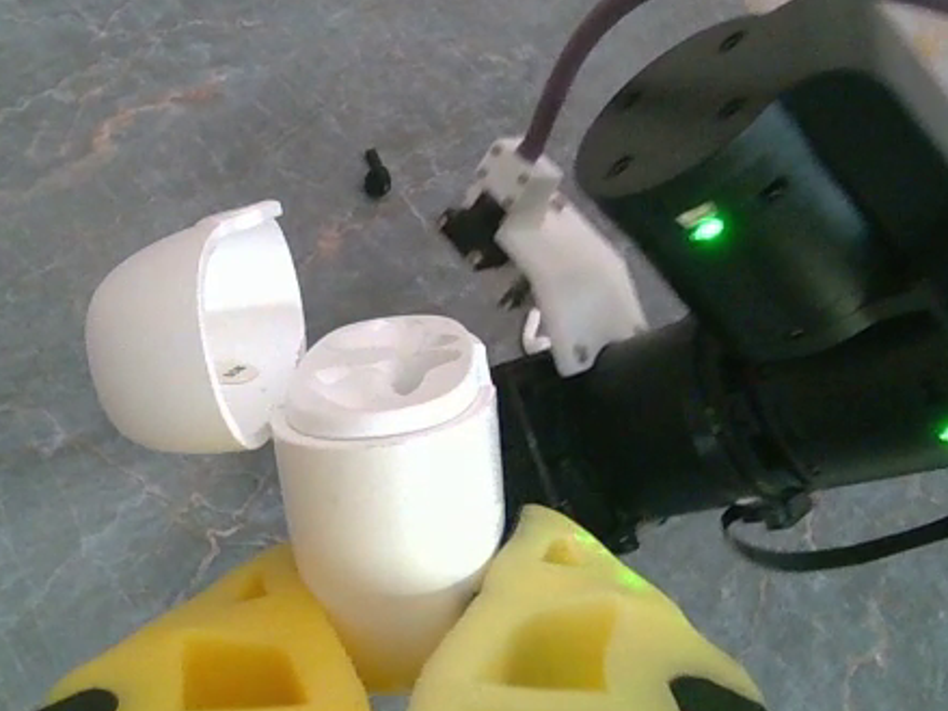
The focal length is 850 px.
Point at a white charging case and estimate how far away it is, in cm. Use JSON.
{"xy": [383, 448], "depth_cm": 7.0}
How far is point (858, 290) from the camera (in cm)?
18.3
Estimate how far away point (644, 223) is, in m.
0.185
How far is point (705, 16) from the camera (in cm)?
75.3
